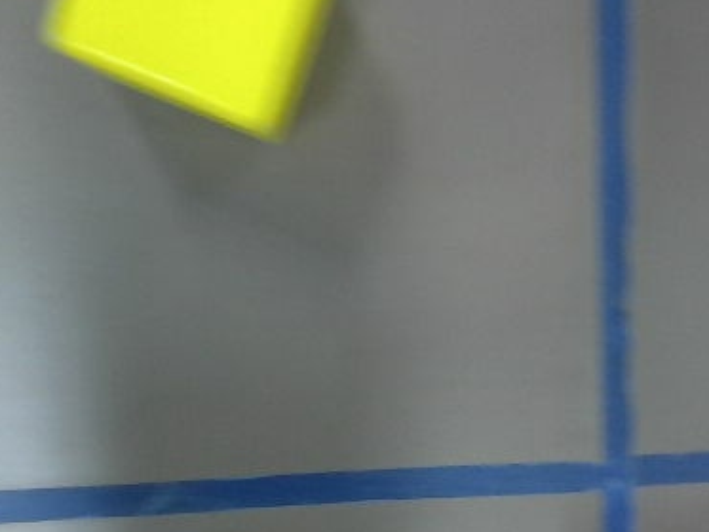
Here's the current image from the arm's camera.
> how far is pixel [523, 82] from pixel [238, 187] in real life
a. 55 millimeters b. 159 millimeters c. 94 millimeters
c.
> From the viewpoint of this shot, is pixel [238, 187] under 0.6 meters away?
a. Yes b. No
a.
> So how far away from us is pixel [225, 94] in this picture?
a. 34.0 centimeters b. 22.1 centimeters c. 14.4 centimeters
b.
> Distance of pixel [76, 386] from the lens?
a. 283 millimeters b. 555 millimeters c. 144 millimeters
a.
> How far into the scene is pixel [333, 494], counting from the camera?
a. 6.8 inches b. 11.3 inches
b.
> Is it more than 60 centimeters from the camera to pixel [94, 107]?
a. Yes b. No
b.
